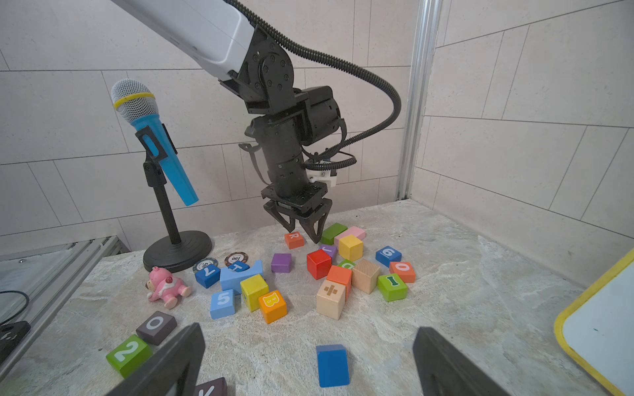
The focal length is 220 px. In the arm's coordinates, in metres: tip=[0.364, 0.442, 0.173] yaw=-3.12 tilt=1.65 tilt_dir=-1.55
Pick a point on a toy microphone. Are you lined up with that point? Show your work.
Toy microphone: pixel (133, 98)
Going straight down, the gripper lands: below the picture
Gap right in the picture ≈ -0.242 m
Gap up in the picture ≈ 0.272 m
Picture right, in the arm's axes = (cos(yaw), sin(yaw)) = (cos(-3.12), sin(-3.12)) = (-1.000, -0.022)
Picture up, in the arm's axes = (-sin(yaw), cos(yaw)) = (0.022, -1.000)
Move = gap right * picture right + gap up * picture up = -0.242 * (-1.000, -0.022) + 0.272 * (0.022, -1.000) = (0.248, -0.267) m
Goal = tip + move = (0.364, 0.442) + (0.248, -0.267) = (0.612, 0.175) m
Length of the move = sqrt(0.248^2 + (-0.267)^2) = 0.364 m
Lined up (within 0.02 m)? 0.364 >= 0.02, so no
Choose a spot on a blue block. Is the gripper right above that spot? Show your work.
Blue block: pixel (331, 353)
Going straight down, the gripper lands: below the picture
Gap right in the picture ≈ 0.019 m
Gap up in the picture ≈ 0.095 m
Picture right, in the arm's axes = (cos(yaw), sin(yaw)) = (cos(-3.12), sin(-3.12)) = (-1.000, -0.022)
Picture up, in the arm's axes = (-sin(yaw), cos(yaw)) = (0.022, -1.000)
Move = gap right * picture right + gap up * picture up = 0.019 * (-1.000, -0.022) + 0.095 * (0.022, -1.000) = (-0.017, -0.095) m
Goal = tip + move = (0.364, 0.442) + (-0.017, -0.095) = (0.347, 0.347) m
Length of the move = sqrt((-0.017)^2 + (-0.095)^2) = 0.097 m
Lined up (within 0.02 m)? 0.097 >= 0.02, so no
